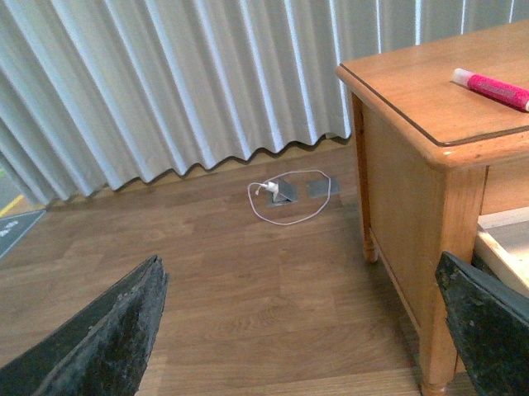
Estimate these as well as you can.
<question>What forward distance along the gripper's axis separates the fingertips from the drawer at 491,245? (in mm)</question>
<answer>193 millimetres more.</answer>
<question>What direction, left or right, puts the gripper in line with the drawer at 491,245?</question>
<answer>For the drawer at 491,245, it's right.</answer>
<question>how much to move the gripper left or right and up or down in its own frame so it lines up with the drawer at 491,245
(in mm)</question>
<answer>Go 226 millimetres right and 138 millimetres down.</answer>
